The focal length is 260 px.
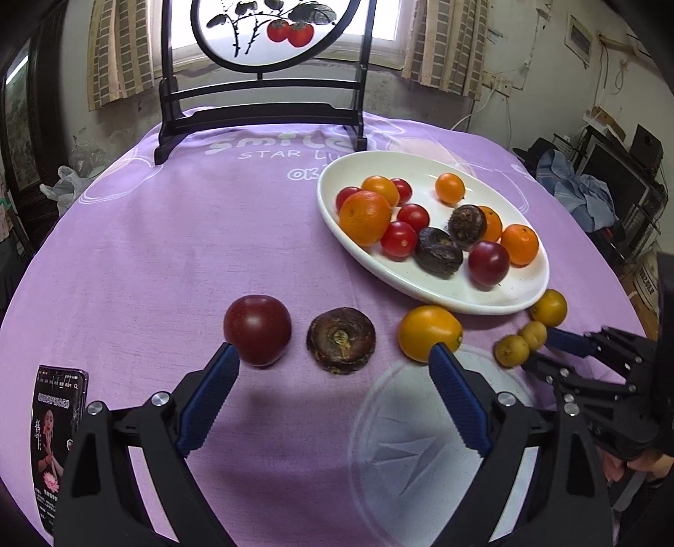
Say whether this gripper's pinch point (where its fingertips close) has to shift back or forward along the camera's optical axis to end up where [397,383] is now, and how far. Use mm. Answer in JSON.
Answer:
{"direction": "forward", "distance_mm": 21}

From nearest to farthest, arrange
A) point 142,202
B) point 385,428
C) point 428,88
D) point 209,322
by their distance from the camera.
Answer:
point 385,428 < point 209,322 < point 142,202 < point 428,88

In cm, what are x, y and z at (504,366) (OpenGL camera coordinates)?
(13.3, -6.9, -16.0)

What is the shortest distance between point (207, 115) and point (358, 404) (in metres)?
0.486

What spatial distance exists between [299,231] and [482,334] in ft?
0.595

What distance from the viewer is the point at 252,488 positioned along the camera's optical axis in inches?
3.94

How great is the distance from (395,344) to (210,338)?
0.125 meters

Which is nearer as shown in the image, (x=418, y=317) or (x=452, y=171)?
(x=418, y=317)

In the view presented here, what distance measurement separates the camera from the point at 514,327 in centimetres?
18.4

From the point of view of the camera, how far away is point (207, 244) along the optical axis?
0.696 feet

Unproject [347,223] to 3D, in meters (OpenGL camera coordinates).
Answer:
(0.011, 0.040, -0.189)

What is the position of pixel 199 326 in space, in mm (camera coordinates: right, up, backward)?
(-93, -34, -161)

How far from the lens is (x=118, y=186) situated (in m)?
0.263

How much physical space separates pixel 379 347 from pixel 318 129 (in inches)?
16.02

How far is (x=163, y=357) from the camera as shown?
14.1 cm

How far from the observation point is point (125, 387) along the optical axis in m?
0.121

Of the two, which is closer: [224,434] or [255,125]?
[224,434]

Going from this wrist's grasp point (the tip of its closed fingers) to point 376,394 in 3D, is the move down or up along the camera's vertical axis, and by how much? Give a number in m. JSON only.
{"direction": "down", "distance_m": 0.037}

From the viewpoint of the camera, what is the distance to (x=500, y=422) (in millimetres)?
60

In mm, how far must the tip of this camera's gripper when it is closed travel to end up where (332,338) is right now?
18

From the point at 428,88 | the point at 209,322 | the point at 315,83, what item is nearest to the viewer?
the point at 209,322

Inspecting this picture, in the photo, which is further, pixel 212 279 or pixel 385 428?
pixel 212 279

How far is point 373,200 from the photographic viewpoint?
18.7 centimetres

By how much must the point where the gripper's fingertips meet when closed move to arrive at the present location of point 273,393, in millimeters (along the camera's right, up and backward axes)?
(-35, -34, -10)

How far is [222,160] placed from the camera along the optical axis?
1.017 feet

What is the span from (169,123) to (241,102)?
0.668 metres

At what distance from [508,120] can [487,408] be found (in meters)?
1.427
